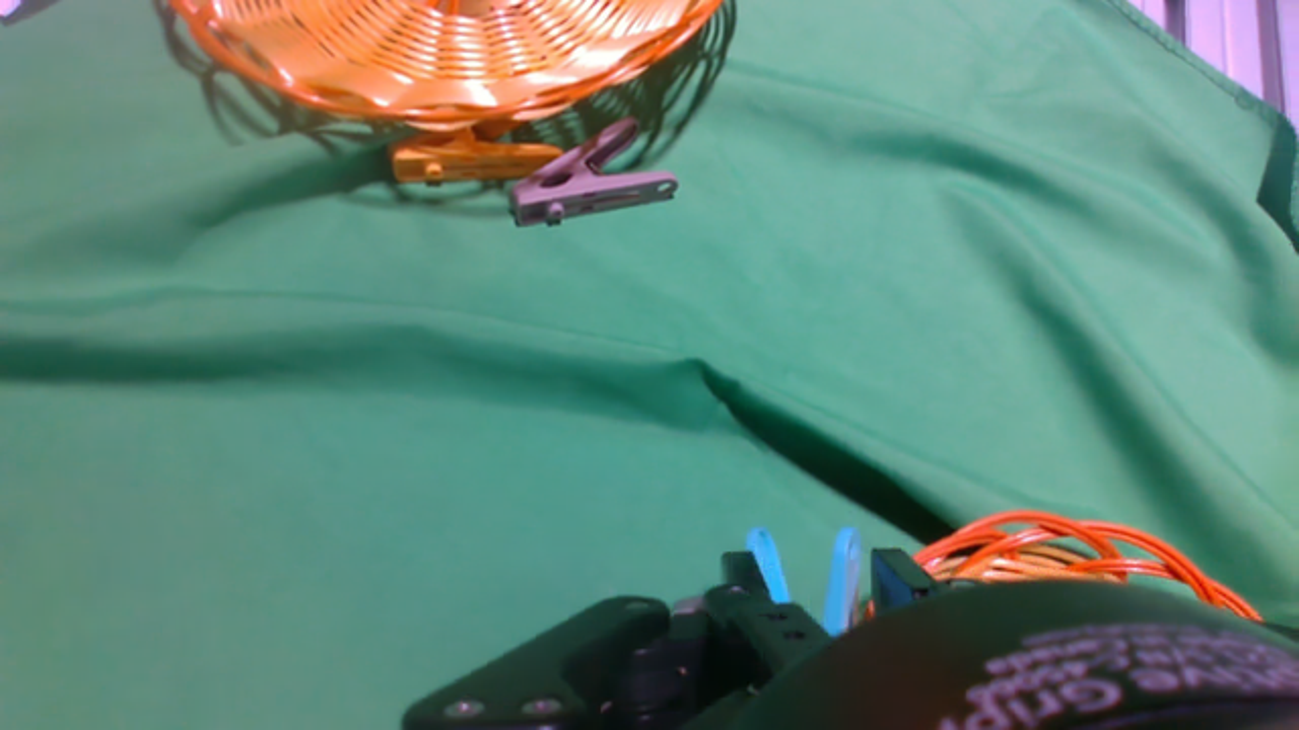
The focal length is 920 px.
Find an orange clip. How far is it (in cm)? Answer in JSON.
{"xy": [457, 163], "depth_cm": 30.3}
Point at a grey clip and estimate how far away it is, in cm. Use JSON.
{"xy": [589, 187], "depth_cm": 30.7}
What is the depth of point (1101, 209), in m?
0.342
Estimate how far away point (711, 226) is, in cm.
31.8
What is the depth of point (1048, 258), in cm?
32.7
